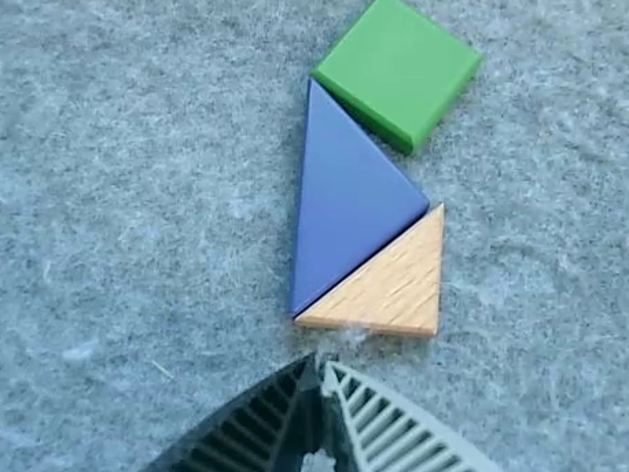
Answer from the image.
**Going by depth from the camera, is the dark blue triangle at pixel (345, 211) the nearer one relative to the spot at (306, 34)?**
Yes.

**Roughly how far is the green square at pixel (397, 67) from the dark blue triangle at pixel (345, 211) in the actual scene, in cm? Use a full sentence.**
Measured in 3D, the distance from the green square at pixel (397, 67) to the dark blue triangle at pixel (345, 211) is 4.5 cm.

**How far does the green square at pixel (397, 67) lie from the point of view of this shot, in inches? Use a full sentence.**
Looking through the camera, the green square at pixel (397, 67) is about 6.7 in away.

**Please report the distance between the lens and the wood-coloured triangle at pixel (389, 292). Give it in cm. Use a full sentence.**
In camera coordinates, the wood-coloured triangle at pixel (389, 292) has a depth of 15.2 cm.

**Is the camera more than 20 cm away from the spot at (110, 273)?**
No.

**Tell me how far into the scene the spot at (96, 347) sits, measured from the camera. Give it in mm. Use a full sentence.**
The estimated depth of the spot at (96, 347) from the camera is 152 mm.

